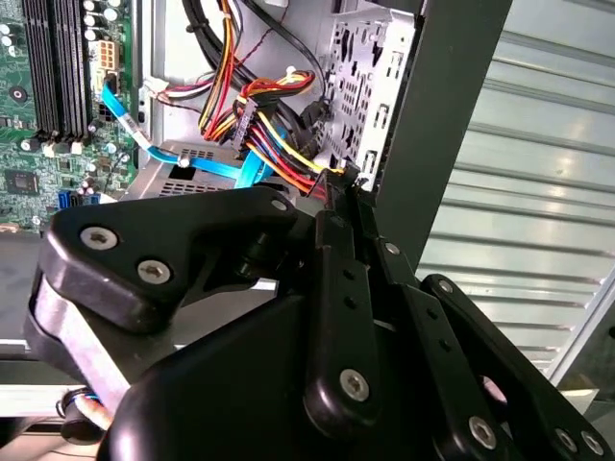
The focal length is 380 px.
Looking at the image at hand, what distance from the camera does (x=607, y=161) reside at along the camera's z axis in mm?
413

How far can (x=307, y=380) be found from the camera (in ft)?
0.220

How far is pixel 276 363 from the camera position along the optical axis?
0.071 meters

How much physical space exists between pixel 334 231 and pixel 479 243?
374 mm

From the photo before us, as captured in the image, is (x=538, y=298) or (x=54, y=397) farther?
(x=538, y=298)

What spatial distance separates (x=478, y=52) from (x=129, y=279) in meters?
0.171

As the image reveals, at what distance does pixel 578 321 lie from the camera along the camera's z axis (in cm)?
51.7

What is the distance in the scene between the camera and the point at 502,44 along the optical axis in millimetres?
341

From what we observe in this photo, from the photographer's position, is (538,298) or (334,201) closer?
(334,201)

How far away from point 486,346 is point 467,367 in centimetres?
2.2

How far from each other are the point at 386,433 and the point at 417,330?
2.6 cm

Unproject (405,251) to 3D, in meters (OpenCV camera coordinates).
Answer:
(0.056, 0.013, 0.212)

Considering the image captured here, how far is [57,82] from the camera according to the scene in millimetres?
280

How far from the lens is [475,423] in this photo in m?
0.069

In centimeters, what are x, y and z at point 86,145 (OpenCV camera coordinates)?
(-17.6, -6.6, 30.1)

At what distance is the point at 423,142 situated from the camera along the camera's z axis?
184 millimetres

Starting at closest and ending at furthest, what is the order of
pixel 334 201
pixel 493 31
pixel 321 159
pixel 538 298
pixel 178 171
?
pixel 334 201 → pixel 493 31 → pixel 178 171 → pixel 321 159 → pixel 538 298

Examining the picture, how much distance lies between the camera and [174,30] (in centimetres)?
28.8

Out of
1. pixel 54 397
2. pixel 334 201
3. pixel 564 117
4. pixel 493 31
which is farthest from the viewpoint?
pixel 54 397

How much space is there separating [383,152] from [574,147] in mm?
326

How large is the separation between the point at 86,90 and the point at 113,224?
265 mm

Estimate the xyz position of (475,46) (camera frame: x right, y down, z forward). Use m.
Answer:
(0.075, -0.080, 0.166)
